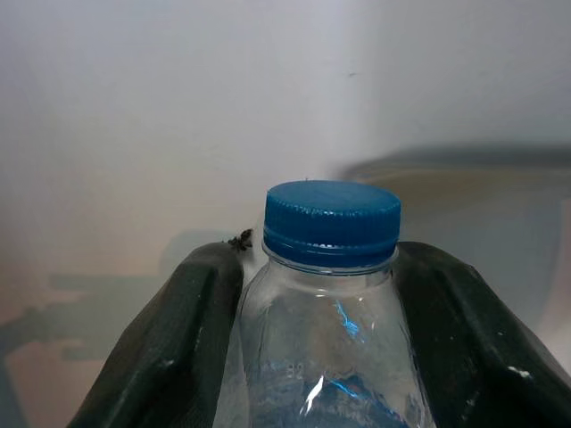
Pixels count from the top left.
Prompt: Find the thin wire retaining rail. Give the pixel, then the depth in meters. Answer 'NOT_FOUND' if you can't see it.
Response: NOT_FOUND

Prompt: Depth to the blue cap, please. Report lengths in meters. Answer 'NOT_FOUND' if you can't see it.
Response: 0.069 meters.

